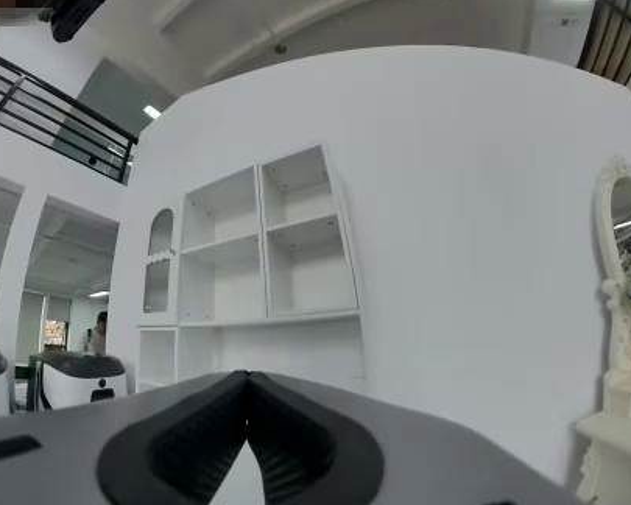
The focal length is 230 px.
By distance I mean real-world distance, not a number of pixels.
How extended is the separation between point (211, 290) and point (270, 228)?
1.652 feet

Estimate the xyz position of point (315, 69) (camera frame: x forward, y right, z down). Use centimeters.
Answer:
(136.7, 6.1, -120.8)

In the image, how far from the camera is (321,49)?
3.667m

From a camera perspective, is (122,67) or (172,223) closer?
(172,223)

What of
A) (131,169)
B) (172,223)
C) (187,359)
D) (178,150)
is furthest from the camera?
(131,169)

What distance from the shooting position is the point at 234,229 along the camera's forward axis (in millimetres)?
1161

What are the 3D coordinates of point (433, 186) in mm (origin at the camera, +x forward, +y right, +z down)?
(945, 489, -265)

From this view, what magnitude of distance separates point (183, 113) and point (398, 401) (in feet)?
8.943

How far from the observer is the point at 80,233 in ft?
6.247

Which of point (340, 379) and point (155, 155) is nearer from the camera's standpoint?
point (340, 379)

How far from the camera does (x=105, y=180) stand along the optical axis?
67.61 inches

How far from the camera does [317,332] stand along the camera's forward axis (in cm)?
94.3

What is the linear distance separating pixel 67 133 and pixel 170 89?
2.064m

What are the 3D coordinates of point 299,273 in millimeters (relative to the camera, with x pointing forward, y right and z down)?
(1007, -65, 90)

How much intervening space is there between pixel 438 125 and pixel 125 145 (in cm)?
320.3

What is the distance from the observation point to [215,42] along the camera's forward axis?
11.101 feet

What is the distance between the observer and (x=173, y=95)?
3058mm

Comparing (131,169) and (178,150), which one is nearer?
(178,150)

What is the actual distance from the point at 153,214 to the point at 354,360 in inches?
46.73

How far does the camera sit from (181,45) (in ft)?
10.328

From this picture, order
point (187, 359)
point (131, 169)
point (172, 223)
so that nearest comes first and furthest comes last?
1. point (187, 359)
2. point (172, 223)
3. point (131, 169)

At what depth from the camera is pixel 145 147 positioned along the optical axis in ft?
6.689

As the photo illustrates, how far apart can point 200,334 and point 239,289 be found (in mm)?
280
